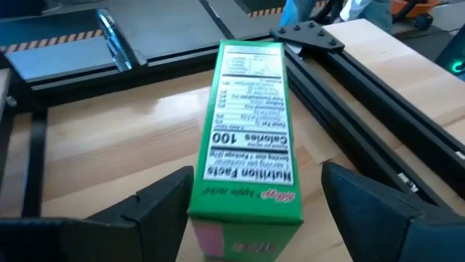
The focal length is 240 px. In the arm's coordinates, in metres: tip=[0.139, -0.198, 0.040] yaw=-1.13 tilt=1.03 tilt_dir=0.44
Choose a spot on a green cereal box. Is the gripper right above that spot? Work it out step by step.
Green cereal box: at (249, 156)
Going straight down, the gripper lands at: (259, 171)
Gap right in the image ≈ -0.005 m
Gap up in the image ≈ -0.002 m
Image right, in the arm's axes = (cos(yaw), sin(yaw)) = (cos(-1.13), sin(-1.13)) = (0.427, -0.904)
Image up, in the arm's axes = (-sin(yaw), cos(yaw)) = (0.904, 0.427)
Move = gap right × image right + gap up × image up = -0.005 × (0.427, -0.904) + (-0.002) × (0.904, 0.427) = (-0.004, 0.004) m
New position = tip + move = (0.139, -0.198) + (-0.004, 0.004) = (0.135, -0.194) m
Length of the move = √((-0.004)² + 0.004²) = 0.006 m
Lined up (within 0.02 m)? 0.006 < 0.02, so yes
